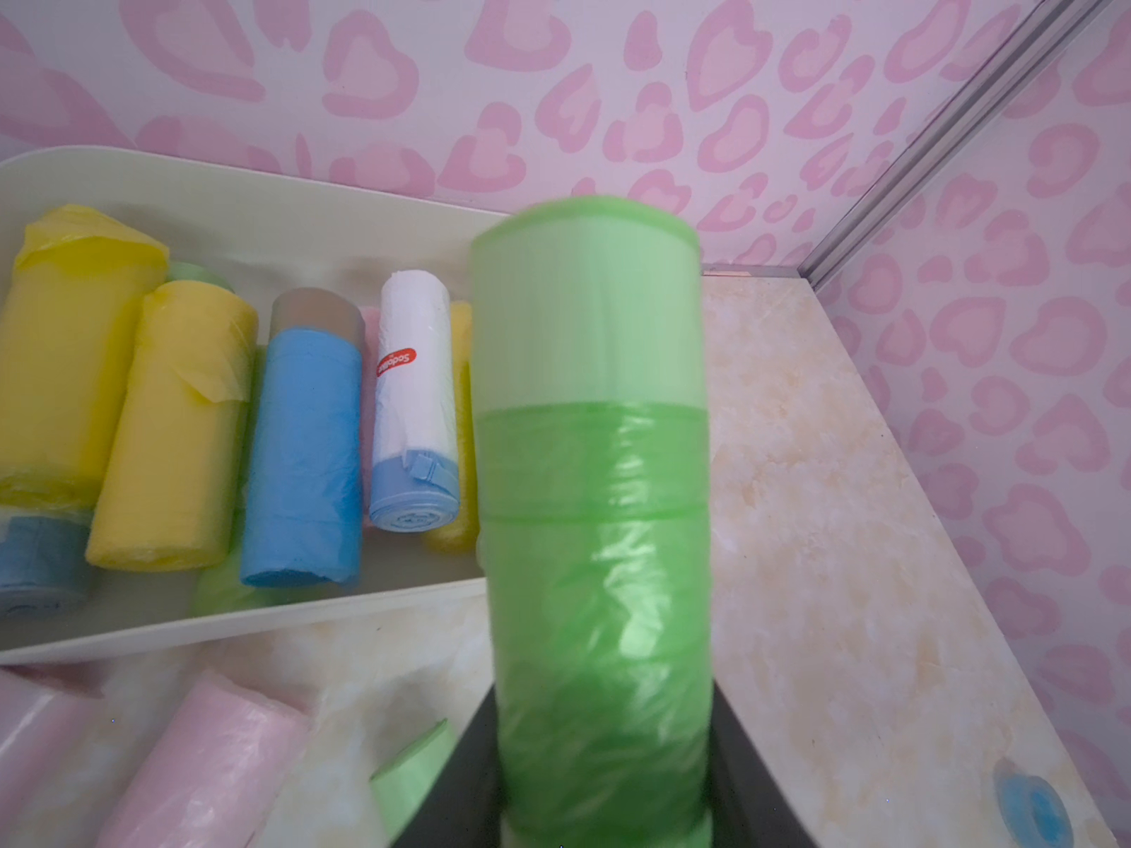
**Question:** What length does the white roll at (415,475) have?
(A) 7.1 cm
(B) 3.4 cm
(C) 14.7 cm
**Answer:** C

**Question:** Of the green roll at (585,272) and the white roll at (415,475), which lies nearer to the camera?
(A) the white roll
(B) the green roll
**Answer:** B

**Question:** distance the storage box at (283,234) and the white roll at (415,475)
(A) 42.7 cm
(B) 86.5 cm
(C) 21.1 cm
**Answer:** C

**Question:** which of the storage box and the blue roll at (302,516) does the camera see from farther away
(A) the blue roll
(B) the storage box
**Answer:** B

